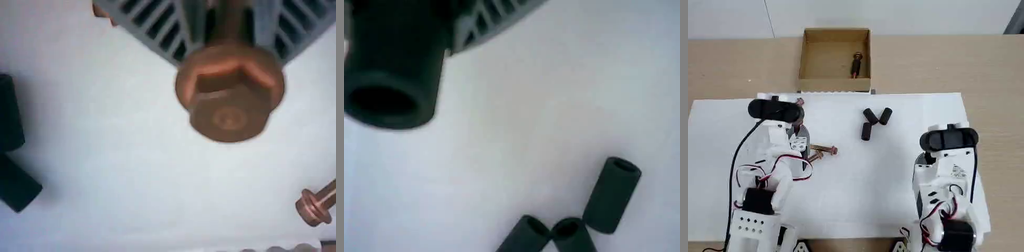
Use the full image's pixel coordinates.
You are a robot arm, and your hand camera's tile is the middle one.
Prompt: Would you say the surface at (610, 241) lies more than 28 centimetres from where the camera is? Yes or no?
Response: No.

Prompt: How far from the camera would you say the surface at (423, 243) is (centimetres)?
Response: ~21.2 centimetres.

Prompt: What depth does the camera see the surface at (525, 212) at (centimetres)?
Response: ~22.0 centimetres.

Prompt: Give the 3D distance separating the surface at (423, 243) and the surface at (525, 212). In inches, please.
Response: ~3.7 inches.

